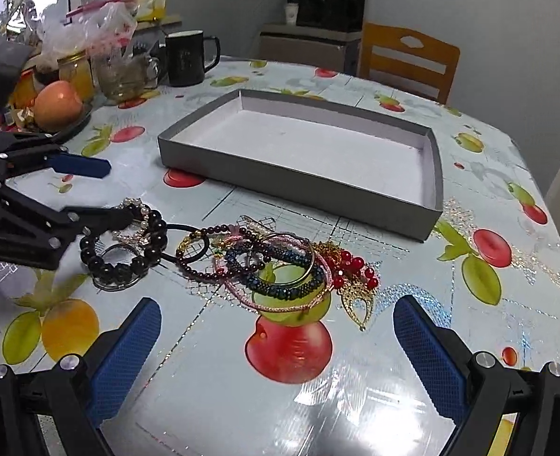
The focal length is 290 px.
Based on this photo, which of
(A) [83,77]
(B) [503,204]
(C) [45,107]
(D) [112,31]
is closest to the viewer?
(B) [503,204]

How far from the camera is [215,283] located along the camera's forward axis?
0.669 feet

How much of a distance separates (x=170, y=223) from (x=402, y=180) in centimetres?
24.9

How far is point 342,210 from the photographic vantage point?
255mm

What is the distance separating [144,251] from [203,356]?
3.71 inches

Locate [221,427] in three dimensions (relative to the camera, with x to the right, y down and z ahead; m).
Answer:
(-0.032, 0.111, 0.131)

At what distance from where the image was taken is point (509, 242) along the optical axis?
246 millimetres

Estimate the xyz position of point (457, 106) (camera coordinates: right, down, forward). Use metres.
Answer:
(0.900, -0.606, 1.174)

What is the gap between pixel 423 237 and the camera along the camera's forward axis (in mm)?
238

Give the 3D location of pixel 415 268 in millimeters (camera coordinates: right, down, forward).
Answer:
(112, 34, 221)

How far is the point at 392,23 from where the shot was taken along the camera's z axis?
107.7 centimetres

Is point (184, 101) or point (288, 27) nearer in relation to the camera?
point (184, 101)

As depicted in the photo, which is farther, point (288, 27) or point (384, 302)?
point (288, 27)

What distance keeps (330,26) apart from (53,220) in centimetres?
138.8

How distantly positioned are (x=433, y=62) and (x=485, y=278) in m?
1.137

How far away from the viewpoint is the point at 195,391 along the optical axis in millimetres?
145

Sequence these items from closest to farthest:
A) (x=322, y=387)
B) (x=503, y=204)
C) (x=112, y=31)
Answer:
(x=322, y=387) → (x=503, y=204) → (x=112, y=31)

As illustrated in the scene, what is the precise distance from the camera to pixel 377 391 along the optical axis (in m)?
0.150

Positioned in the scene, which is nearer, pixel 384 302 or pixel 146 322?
pixel 146 322

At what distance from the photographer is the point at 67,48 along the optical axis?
40.4 centimetres

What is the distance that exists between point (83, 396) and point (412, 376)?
0.582 feet

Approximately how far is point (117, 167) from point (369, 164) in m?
0.305

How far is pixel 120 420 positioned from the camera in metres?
0.124
